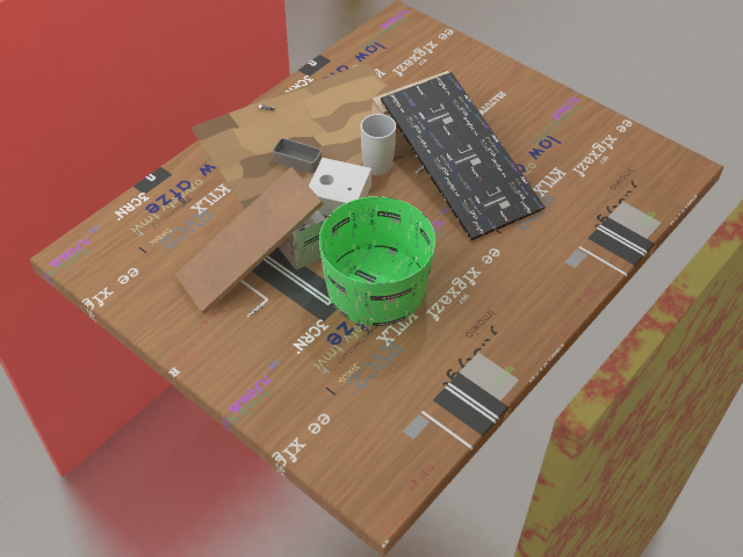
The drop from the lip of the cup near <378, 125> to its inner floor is 7.0 cm.
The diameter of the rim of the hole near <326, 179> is 2.0 cm.
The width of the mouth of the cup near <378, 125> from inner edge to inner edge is 4.4 cm.
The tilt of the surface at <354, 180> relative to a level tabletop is 0 deg.
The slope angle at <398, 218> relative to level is 86 deg.
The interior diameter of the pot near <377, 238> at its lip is 13.6 cm.
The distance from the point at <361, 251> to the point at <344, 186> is 9.6 cm.
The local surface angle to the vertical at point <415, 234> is 5 deg.
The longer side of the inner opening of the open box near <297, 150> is 6.1 cm.
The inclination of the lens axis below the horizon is 51 deg.
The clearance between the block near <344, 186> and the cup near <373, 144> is 1.8 cm.
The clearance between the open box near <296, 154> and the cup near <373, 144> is 5.6 cm.
